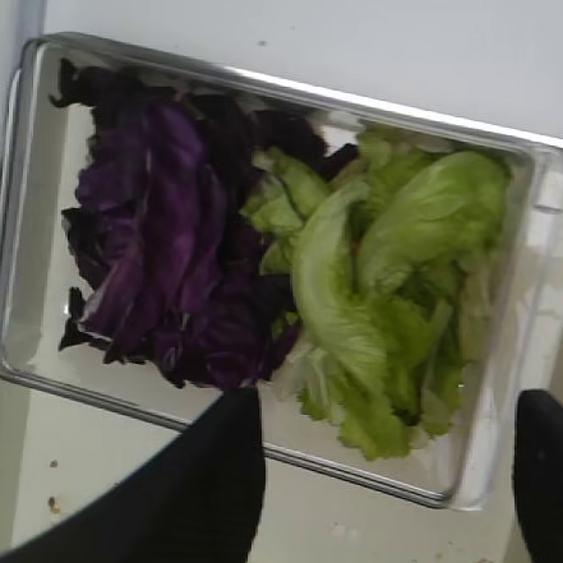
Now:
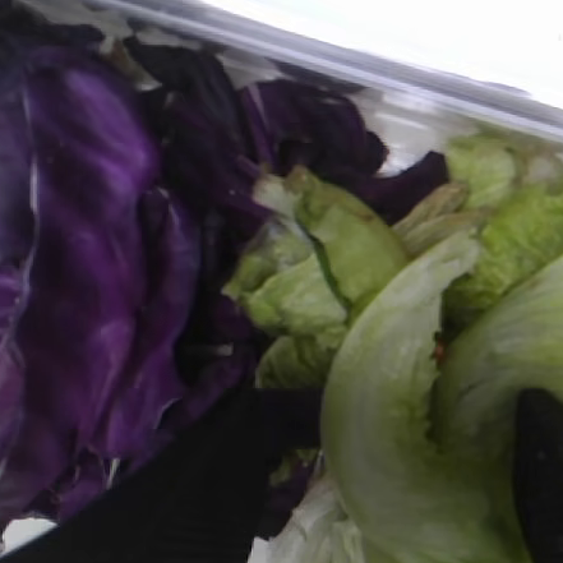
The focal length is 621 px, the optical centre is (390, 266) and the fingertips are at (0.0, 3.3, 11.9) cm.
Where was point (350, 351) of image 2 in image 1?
[303, 240]
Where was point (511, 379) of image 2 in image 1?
[386, 252]
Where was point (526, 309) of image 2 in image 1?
[390, 213]
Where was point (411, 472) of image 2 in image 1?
[341, 305]
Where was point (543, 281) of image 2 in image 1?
[397, 198]
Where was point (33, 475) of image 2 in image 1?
[145, 317]
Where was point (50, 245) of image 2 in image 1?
[155, 189]
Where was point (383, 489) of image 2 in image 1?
[326, 314]
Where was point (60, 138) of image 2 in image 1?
[159, 138]
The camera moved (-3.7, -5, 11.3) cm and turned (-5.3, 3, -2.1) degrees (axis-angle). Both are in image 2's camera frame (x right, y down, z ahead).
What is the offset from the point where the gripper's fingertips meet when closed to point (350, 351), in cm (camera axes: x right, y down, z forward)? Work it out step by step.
Same point in image 1: (303, 240)
Lens distortion: small
Corrected for the turn = (303, 240) rotated by (5.3, -3, 2.1) degrees = (271, 178)
Parallax in y = 178 - 351 = -173 px
Pixels from centre = 178 - 266 = -88 px
Depth = (focal length × move down - pixels from centre × move ahead) / parallax = (621 × (-5) - (-88) × 11.3) / (-173) = (-3105 - (-994.4)) / (-173) = -2110.6 / (-173) = 12.2 cm
Right of the camera = (x - centre x) × depth / focal length = (350 - 390) × 12.2 / 621 = -0.8 cm
Down from the camera = (y - centre y) × depth / focal length = (351 - 266) × 12.2 / 621 = 1.7 cm
From the fingertips = (right, down, depth) - fingertips = (-0.8, 1.7, 12.2) - (0.0, 3.3, 11.9) = (-0.8, -1.6, 0.3) cm
Between the fingers? maybe
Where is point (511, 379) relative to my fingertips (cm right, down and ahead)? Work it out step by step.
Same point in image 1: (386, 252)
Lens distortion: small
Corrected for the turn = (386, 252) rotated by (5.3, -3, 2.1) degrees = (355, 193)
Parallax in y = 193 - 379 = -186 px
Pixels from centre = 193 - 266 = -73 px
Depth = (focal length × move down - pixels from centre × move ahead) / parallax = (621 × (-5) - (-73) × 11.3) / (-186) = (-3105 - (-824.9)) / (-186) = -2280.1 / (-186) = 12.3 cm
Right of the camera = (x - centre x) × depth / focal length = (511 - 390) × 12.3 / 621 = 2.4 cm
Down from the camera = (y - centre y) × depth / focal length = (379 - 266) × 12.3 / 621 = 2.2 cm
From the fingertips = (right, down, depth) - fingertips = (2.4, 2.2, 12.3) - (0.0, 3.3, 11.9) = (2.4, -1.1, 0.4) cm
Between the fingers? maybe
